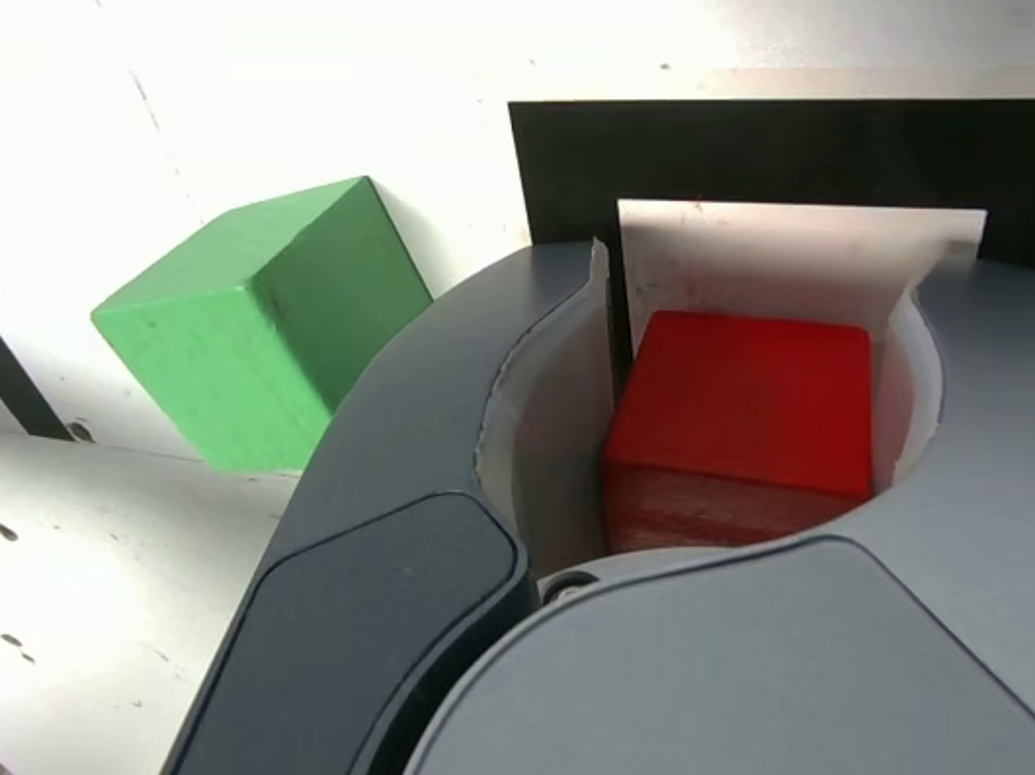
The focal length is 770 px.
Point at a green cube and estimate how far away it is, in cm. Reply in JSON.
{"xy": [266, 321], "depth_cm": 12.3}
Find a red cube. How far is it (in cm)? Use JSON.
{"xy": [750, 418], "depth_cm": 12.3}
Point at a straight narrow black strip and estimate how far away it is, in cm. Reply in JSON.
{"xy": [22, 379], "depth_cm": 22.8}
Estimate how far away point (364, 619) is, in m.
0.065
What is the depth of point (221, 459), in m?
0.150
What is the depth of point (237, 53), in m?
0.142
